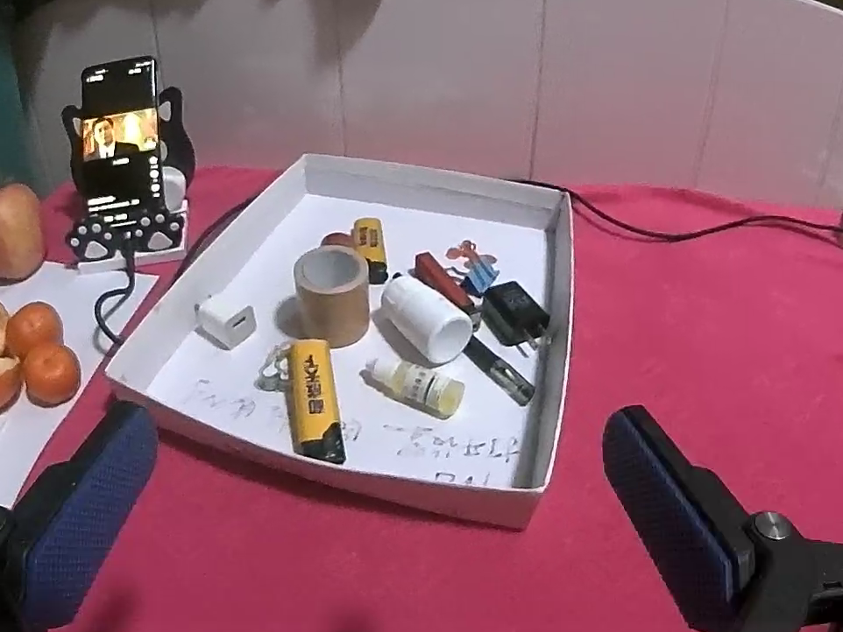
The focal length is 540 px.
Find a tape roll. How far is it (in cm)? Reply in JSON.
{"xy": [329, 277], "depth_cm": 35.7}
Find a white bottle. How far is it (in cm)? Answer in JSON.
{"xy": [412, 384], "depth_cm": 30.5}
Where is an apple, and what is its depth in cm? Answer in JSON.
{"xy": [3, 238], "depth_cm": 37.7}
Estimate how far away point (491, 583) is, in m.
0.220
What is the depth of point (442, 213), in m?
0.491
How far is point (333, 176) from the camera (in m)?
0.509
